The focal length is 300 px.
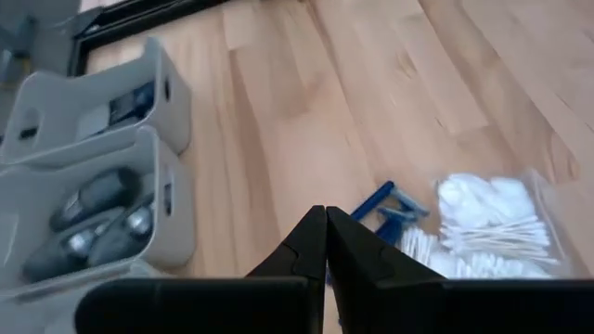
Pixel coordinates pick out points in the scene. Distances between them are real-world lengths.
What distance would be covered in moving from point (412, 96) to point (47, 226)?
458 mm

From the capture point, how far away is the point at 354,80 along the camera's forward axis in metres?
0.38

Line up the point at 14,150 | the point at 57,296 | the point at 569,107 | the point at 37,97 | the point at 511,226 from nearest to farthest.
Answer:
the point at 511,226 < the point at 57,296 < the point at 569,107 < the point at 14,150 < the point at 37,97

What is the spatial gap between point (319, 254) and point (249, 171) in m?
0.29

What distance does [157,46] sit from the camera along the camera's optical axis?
0.35 metres

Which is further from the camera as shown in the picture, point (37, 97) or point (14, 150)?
point (37, 97)

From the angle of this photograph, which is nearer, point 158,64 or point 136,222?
point 136,222

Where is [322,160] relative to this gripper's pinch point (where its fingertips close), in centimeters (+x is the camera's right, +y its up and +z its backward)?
(1.6, 3.0, -23.0)

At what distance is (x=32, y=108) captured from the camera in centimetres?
38.1

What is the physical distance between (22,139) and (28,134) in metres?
0.02

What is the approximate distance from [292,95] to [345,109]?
74 mm

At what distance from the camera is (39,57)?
519mm

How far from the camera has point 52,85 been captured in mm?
395

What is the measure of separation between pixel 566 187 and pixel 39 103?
1.988ft

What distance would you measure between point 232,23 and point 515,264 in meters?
0.48

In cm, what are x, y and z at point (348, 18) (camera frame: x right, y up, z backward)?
(7.0, 21.8, -42.7)

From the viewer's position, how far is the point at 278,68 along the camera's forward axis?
1.360 feet

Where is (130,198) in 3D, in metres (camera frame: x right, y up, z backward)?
(-0.198, -0.032, -0.349)

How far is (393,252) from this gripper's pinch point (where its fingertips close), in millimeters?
42

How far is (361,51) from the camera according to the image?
0.40m

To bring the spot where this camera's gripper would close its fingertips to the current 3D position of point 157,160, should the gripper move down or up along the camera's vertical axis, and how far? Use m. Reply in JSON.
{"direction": "up", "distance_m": 0.028}

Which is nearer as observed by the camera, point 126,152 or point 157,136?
point 157,136

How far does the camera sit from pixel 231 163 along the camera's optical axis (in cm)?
36.4

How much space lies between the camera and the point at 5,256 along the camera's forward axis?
30.7 cm

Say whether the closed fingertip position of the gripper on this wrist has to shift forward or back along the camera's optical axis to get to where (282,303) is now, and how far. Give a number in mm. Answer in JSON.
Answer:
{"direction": "back", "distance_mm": 75}

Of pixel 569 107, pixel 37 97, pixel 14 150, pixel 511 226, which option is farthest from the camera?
pixel 37 97

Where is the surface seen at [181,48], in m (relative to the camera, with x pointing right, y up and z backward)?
(-0.188, 0.194, -0.475)
